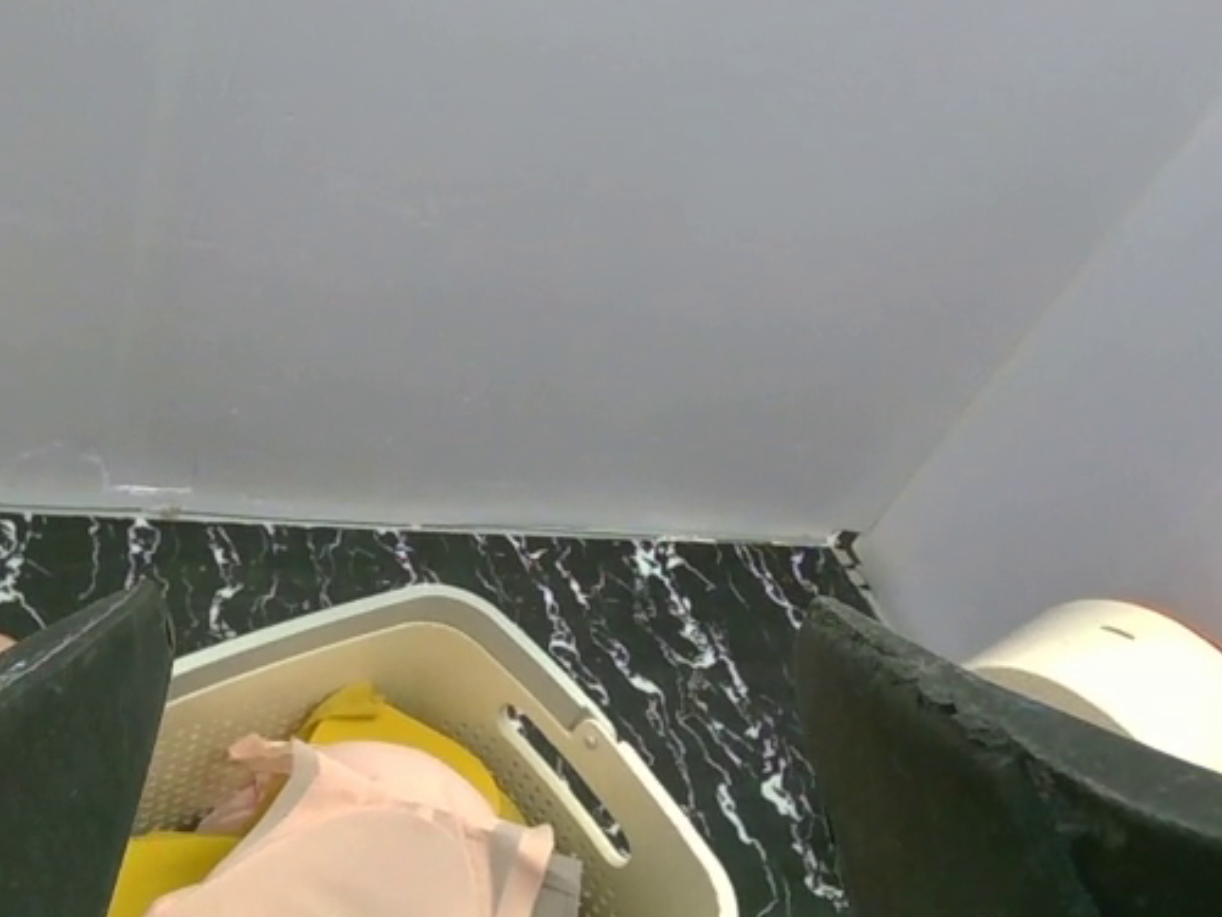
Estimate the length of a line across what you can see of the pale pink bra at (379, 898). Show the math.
Actual span: about 15.5 cm
Opposite edges: (180, 890), (533, 905)
Span in pixels = sqrt((533 - 180)^2 + (905 - 890)^2) = 353 px
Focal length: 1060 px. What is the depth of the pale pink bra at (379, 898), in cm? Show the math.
Depth = focal length * actual span / span in pixels = 1060 * 15.5 / 353 = 46.5 cm
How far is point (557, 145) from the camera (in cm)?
76.0
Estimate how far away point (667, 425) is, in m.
0.99
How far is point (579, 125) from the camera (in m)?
0.75
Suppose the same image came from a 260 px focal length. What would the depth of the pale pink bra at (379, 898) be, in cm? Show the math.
Depth = focal length * actual span / span in pixels = 260 * 15.5 / 353 = 11.4 cm
